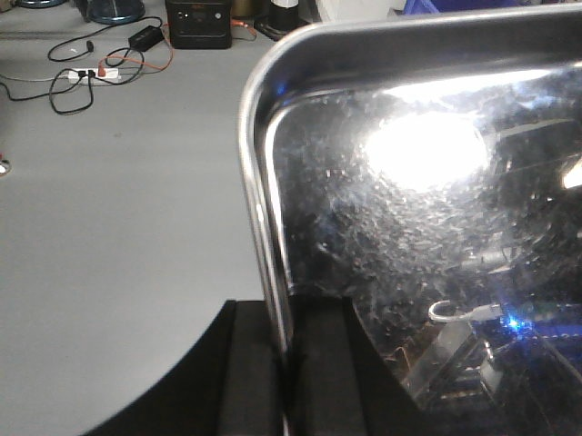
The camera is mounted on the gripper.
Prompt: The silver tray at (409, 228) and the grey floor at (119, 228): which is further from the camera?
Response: grey floor

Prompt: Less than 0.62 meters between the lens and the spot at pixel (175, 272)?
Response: No.

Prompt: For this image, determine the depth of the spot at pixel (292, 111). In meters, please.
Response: 0.146

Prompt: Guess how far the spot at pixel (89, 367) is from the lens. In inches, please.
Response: 41.9

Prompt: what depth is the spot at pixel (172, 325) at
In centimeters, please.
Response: 124.7

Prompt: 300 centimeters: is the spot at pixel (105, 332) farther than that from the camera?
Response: No.

